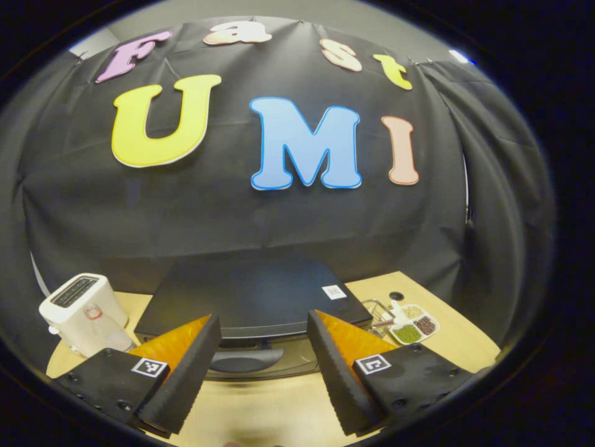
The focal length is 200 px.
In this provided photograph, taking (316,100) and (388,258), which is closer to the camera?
(316,100)

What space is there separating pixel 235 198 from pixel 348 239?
1.259 feet

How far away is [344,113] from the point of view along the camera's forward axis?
1.772ft

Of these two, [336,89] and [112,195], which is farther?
[336,89]

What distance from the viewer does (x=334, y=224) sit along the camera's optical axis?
24.10 inches

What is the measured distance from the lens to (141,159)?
1.249ft

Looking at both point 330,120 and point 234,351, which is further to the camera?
point 330,120

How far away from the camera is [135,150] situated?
0.37 metres

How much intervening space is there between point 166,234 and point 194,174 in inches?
8.10

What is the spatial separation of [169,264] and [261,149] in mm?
460

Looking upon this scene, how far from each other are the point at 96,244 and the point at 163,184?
340 millimetres

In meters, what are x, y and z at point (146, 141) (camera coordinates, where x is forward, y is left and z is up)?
(0.375, 0.389, 0.259)

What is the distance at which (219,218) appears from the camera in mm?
504

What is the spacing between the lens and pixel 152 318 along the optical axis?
0.19 meters

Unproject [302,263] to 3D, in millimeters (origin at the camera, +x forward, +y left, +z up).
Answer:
(458, -13, -106)

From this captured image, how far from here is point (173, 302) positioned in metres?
0.25

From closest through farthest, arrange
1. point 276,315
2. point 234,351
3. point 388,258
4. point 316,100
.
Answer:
point 234,351
point 276,315
point 316,100
point 388,258

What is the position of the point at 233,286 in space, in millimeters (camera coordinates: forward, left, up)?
(327, 111, -130)

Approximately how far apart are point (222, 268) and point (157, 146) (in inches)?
15.81

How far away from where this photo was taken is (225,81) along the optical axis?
1.342 ft

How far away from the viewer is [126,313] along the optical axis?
33.8cm

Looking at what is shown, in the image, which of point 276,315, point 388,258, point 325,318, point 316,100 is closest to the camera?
point 325,318

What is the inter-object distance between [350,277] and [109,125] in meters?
1.02
